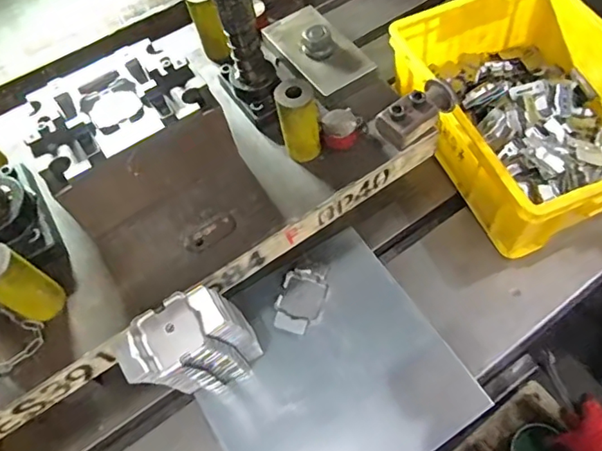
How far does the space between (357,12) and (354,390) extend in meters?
0.663

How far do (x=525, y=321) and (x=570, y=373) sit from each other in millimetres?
957

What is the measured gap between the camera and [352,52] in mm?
628

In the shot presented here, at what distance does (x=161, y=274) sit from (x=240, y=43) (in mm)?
258

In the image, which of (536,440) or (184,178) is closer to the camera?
(184,178)

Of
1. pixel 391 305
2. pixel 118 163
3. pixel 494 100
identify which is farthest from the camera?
pixel 494 100

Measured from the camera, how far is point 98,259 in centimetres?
55.7

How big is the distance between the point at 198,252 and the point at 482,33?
0.549 metres

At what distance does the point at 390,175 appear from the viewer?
1.960 feet

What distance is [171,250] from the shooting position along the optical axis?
55.3 centimetres

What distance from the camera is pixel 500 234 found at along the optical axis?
0.629 m

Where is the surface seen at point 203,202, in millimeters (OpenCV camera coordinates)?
(-110, -29, 597)

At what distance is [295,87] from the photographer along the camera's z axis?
0.510m

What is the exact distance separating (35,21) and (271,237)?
0.907m

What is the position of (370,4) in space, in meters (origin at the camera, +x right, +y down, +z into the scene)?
(0.133, -0.419, 0.925)

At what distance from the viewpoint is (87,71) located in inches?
21.64

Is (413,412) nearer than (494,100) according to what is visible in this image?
Yes

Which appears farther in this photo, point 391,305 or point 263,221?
point 391,305

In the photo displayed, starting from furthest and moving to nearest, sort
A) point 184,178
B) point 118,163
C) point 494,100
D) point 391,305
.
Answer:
point 494,100 > point 391,305 > point 184,178 > point 118,163

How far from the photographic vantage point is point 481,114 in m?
0.711

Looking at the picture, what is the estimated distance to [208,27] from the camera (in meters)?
0.636

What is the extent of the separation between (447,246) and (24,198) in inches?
19.35

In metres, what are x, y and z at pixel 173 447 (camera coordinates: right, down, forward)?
(-0.137, 0.239, 0.601)
